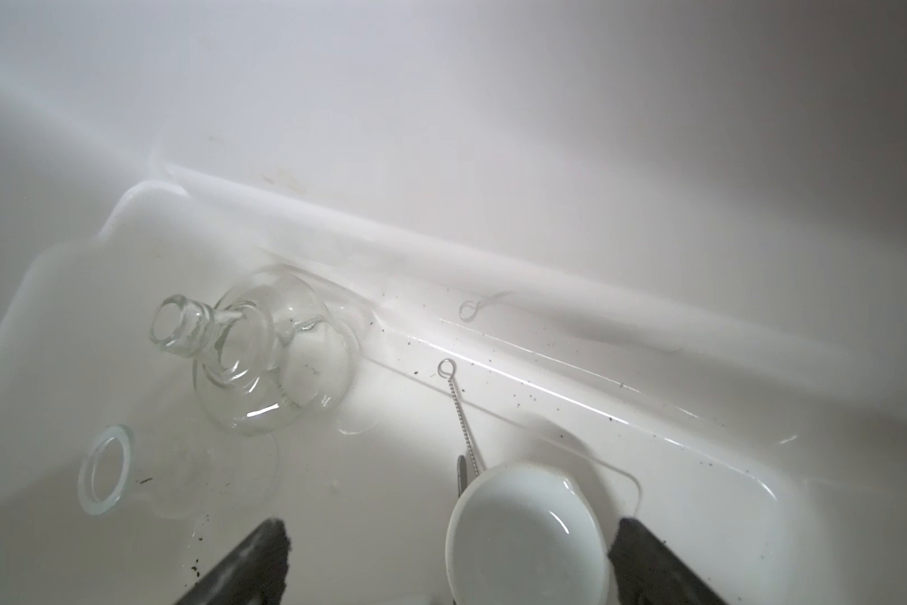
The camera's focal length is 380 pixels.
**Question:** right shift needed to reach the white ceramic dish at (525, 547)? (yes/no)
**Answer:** Yes

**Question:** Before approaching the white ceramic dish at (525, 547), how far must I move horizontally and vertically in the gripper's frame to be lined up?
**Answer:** Right by 35 mm, down by 68 mm

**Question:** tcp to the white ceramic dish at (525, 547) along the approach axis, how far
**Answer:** ~47 mm

